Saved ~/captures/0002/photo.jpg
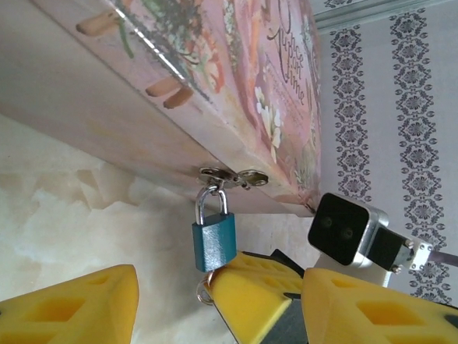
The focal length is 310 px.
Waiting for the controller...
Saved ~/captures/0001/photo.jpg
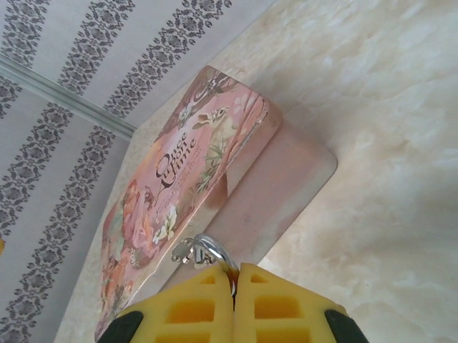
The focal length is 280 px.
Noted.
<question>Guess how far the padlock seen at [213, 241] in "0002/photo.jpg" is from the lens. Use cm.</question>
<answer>15.2</answer>
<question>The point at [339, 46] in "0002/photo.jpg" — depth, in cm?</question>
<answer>77.0</answer>
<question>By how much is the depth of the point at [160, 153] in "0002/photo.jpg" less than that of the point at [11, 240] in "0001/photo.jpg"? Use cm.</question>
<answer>52.7</answer>
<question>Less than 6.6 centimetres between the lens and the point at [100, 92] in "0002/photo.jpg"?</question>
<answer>No.</answer>
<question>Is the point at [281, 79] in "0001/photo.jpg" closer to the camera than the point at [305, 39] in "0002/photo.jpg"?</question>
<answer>No.</answer>
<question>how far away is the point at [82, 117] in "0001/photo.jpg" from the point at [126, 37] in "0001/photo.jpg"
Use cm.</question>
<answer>33.7</answer>
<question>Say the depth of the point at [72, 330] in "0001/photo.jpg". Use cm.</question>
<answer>54.3</answer>
